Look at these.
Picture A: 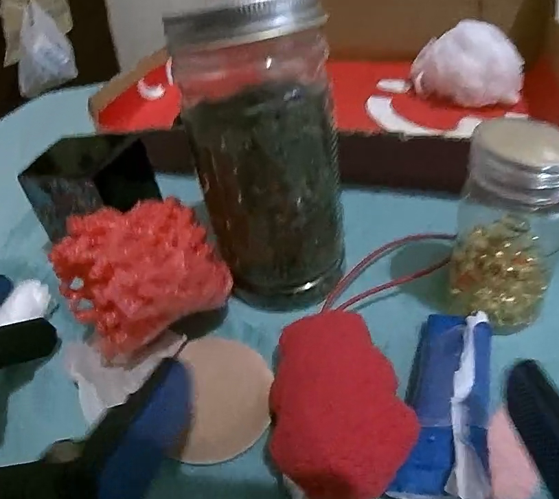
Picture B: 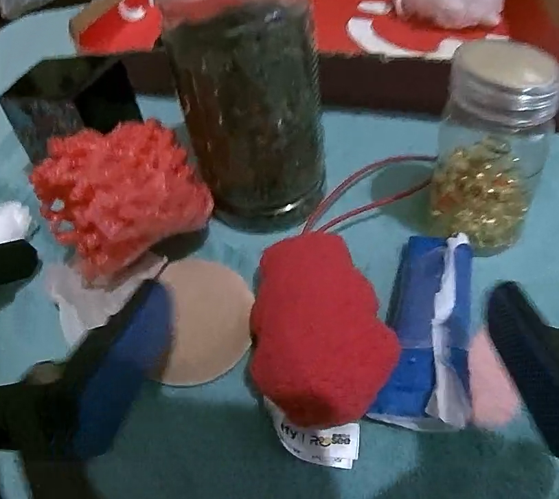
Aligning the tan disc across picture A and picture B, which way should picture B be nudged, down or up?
down

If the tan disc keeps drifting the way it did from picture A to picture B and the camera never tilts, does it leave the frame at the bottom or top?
top

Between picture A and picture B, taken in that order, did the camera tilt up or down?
down

